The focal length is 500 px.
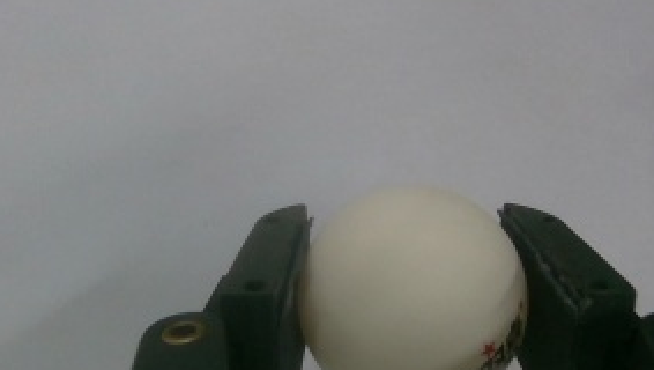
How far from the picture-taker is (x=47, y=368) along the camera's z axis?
0.14 m

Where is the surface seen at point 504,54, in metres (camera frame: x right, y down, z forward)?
(0.095, -0.069, 0.264)

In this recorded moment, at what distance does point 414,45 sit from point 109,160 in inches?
6.09

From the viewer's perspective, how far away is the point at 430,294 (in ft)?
0.21

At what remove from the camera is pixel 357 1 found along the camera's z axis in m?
0.27

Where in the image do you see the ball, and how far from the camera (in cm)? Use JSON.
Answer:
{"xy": [412, 297], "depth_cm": 6.5}

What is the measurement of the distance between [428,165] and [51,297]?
14.2cm

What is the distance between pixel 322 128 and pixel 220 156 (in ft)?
0.14

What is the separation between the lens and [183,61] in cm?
22.3

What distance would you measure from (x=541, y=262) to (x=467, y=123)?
0.541 feet

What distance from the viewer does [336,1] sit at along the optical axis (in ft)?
0.89

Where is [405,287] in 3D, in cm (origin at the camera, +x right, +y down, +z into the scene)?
(1.1, 1.4, 6.6)

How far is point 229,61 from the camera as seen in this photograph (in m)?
0.23

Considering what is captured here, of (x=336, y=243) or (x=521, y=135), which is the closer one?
(x=336, y=243)

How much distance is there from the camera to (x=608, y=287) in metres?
0.06

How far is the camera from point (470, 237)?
0.229 feet

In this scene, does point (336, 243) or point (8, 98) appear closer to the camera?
point (336, 243)

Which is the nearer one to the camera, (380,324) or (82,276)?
(380,324)
